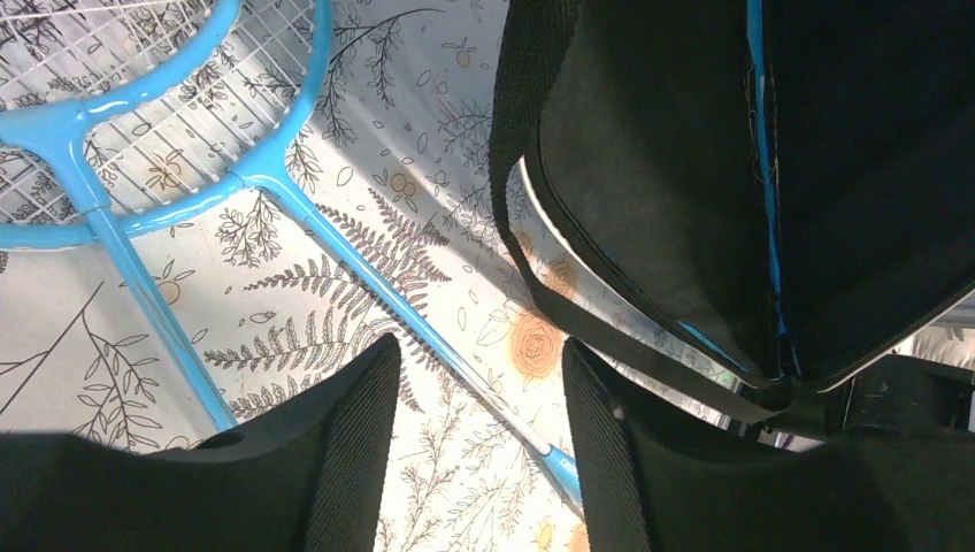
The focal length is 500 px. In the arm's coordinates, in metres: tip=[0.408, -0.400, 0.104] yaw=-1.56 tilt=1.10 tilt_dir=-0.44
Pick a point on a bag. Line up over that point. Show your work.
Bag: at (743, 227)
Going straight down, the gripper lands at: (350, 331)
Error right in the image ≈ 0.260 m
Error up in the image ≈ 0.067 m
Image right, in the arm's axes = (cos(yaw), sin(yaw)) = (cos(-1.56), sin(-1.56)) = (0.011, -1.000)
Image up, in the arm's axes = (-sin(yaw), cos(yaw)) = (1.000, 0.011)
Move = error right × image right + error up × image up = 0.260 × (0.011, -1.000) + 0.067 × (1.000, 0.011) = (0.070, -0.259) m
Target = tip + move = (0.408, -0.400) + (0.070, -0.259) = (0.478, -0.659) m
Length of the move = √(0.070² + (-0.259)²) = 0.268 m
Lined up to begin with (within 0.02 m)? 0.268 ≥ 0.02, so no
